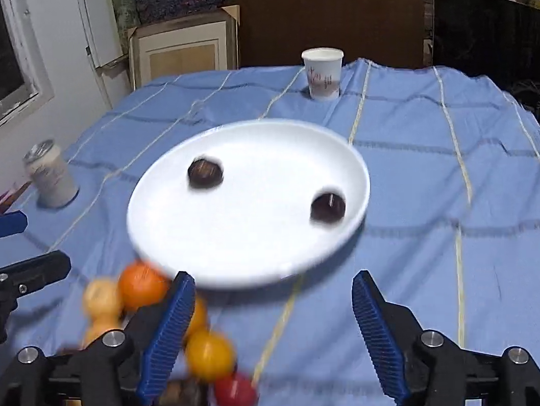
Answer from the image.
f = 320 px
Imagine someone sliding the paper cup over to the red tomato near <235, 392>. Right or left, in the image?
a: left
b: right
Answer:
a
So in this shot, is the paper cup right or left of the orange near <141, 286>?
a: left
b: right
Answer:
b
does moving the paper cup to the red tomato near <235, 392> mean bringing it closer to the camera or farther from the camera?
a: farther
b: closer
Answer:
b
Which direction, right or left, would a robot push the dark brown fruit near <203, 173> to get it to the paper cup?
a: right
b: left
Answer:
a
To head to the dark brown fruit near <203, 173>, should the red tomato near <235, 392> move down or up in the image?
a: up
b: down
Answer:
a
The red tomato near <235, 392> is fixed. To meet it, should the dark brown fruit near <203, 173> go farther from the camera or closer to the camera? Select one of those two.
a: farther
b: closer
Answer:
b
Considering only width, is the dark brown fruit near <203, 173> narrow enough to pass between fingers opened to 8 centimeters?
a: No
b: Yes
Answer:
b
